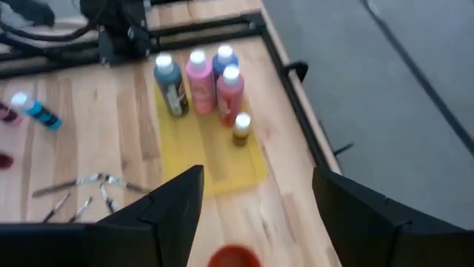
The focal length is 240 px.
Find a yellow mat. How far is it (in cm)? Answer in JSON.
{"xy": [222, 159], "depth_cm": 51.9}
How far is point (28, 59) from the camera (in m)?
0.596
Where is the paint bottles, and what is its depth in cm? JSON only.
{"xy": [198, 81], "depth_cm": 45.2}
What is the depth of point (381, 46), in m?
1.942
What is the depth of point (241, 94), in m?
0.446
